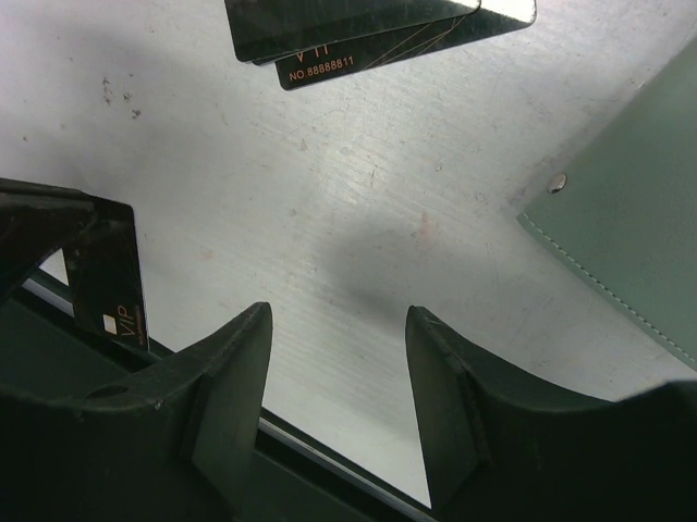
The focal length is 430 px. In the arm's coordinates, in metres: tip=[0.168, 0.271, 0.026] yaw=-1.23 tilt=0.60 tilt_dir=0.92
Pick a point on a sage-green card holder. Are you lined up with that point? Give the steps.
Sage-green card holder: at (621, 222)
Where the gripper would land, going straight down: (362, 283)
Offset right in the image ≈ 0.082 m
Offset up in the image ≈ 0.037 m
Image right, in the arm's axes = (cos(yaw), sin(yaw)) = (cos(-1.23), sin(-1.23)) = (0.334, -0.942)
Image up, in the arm's axes = (-sin(yaw), cos(yaw)) = (0.942, 0.334)
Move = offset right * image right + offset up * image up = 0.082 * (0.334, -0.942) + 0.037 * (0.942, 0.334) = (0.062, -0.065) m
Goal = tip + move = (0.168, 0.271) + (0.062, -0.065) = (0.230, 0.206) m
Length of the move = sqrt(0.062^2 + (-0.065)^2) = 0.090 m
Lined up (within 0.02 m)? 0.090 >= 0.02, so no
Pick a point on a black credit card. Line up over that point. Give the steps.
Black credit card: at (325, 62)
Where the gripper would land, going straight down: (362, 283)
Offset right in the image ≈ -0.015 m
Offset up in the image ≈ 0.082 m
Image right, in the arm's axes = (cos(yaw), sin(yaw)) = (cos(-1.23), sin(-1.23)) = (0.334, -0.942)
Image up, in the arm's axes = (-sin(yaw), cos(yaw)) = (0.942, 0.334)
Move = offset right * image right + offset up * image up = -0.015 * (0.334, -0.942) + 0.082 * (0.942, 0.334) = (0.072, 0.042) m
Goal = tip + move = (0.168, 0.271) + (0.072, 0.042) = (0.240, 0.313) m
Length of the move = sqrt(0.072^2 + 0.042^2) = 0.083 m
Lined up before the move (within 0.02 m)? 0.083 >= 0.02, so no
